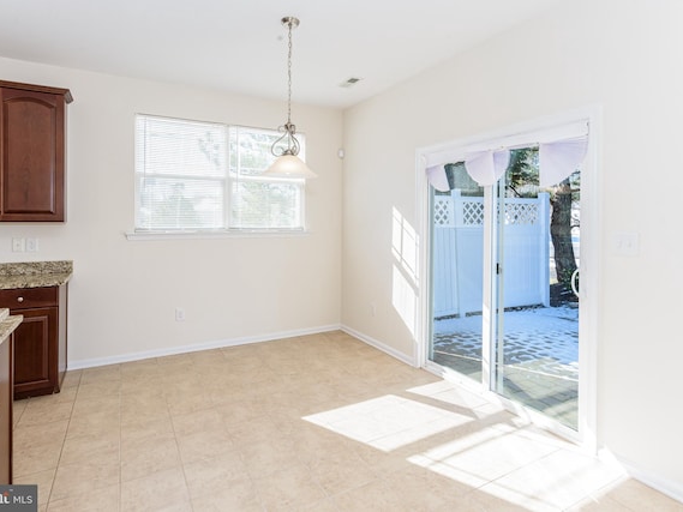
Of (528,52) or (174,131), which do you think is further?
(174,131)

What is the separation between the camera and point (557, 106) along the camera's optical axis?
8.72 ft

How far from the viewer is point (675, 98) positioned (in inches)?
83.1

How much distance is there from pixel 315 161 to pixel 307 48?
176 centimetres

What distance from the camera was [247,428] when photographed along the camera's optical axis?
2798 millimetres

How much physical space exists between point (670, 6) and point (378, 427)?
2.93m

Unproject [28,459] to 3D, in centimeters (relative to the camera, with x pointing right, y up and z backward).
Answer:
(-183, -119, -238)

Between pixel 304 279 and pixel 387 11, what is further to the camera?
pixel 304 279

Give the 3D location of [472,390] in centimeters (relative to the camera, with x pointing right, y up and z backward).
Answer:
(109, -112, -342)

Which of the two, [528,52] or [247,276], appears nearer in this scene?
[528,52]

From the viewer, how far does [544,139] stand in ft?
9.01

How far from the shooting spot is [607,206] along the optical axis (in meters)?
2.40

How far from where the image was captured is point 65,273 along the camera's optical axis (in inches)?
148

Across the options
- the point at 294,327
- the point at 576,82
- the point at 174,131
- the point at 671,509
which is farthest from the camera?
the point at 294,327

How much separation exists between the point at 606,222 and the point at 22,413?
13.6ft

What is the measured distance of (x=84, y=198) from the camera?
3.89 meters

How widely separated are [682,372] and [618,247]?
0.71 metres

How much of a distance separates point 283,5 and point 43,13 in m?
1.68

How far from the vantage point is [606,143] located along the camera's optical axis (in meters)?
2.39

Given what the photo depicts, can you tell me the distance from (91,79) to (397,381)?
3993mm

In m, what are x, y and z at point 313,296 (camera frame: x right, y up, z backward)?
(-0.35, -0.51, -5.13)

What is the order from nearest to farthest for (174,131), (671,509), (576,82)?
(671,509) → (576,82) → (174,131)

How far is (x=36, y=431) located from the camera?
2716 millimetres
